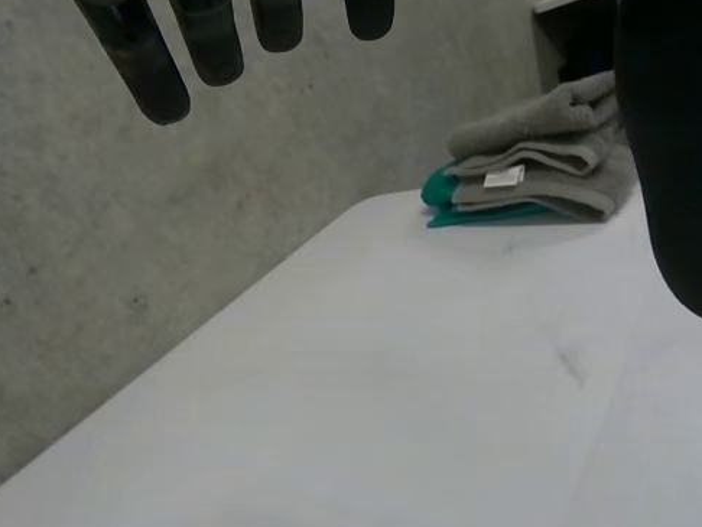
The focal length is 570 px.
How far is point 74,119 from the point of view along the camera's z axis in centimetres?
65.6

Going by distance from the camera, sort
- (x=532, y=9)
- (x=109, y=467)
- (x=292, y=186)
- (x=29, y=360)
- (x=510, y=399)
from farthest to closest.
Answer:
(x=532, y=9) → (x=292, y=186) → (x=29, y=360) → (x=109, y=467) → (x=510, y=399)

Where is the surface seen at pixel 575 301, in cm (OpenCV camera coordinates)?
(18.5, 3.1, 45.8)

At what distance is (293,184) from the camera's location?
896mm

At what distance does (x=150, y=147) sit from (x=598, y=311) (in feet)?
1.837

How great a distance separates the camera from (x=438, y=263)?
24.71 inches

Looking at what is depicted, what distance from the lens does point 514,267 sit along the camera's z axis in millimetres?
547

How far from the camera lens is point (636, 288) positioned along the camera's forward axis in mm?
441

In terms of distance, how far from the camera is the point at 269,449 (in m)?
0.448

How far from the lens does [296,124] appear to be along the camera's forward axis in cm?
90.3

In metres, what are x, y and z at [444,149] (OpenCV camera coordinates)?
(0.203, -0.248, 1.211)

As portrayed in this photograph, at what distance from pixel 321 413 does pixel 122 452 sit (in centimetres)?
21.3

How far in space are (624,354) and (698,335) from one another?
4.9cm

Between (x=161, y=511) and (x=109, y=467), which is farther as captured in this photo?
(x=109, y=467)

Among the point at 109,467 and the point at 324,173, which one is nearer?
the point at 109,467

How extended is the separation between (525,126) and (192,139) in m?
0.433

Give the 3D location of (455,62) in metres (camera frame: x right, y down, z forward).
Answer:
(0.239, -0.458, 1.261)

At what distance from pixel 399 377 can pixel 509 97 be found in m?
1.186

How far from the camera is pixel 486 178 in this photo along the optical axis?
2.088 ft

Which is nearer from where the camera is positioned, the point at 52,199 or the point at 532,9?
the point at 52,199

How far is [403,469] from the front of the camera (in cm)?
37.0

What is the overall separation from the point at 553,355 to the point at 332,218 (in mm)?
593

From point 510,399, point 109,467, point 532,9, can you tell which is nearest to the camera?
point 510,399
